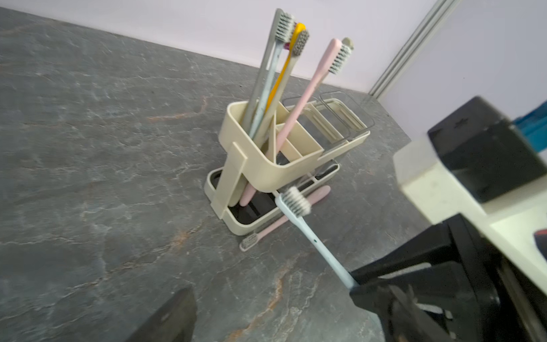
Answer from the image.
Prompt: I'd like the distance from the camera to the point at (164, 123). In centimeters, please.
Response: The depth is 31.6 centimeters.

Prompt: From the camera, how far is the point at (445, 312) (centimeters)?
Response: The depth is 11.2 centimeters.

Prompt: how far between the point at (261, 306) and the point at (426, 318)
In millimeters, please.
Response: Roughly 181 millimeters in a straight line.

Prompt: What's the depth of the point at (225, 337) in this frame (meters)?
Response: 0.197 meters from the camera.

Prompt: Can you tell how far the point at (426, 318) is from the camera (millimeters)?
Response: About 73 millimeters from the camera.

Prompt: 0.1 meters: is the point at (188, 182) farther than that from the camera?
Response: yes

